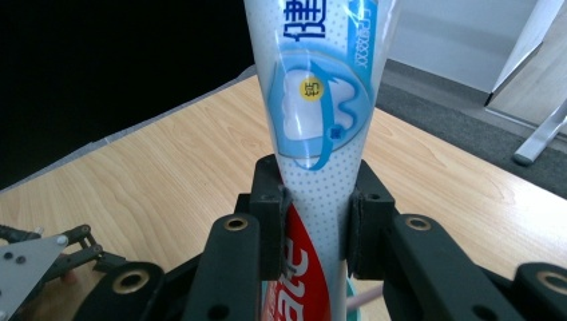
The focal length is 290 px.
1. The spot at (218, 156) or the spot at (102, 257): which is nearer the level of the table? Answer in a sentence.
The one that's lower is the spot at (218, 156).
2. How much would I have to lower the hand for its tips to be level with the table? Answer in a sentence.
The tool tip's height over the table is 19.9cm.
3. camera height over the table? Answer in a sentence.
The camera is 28.6cm above the table.
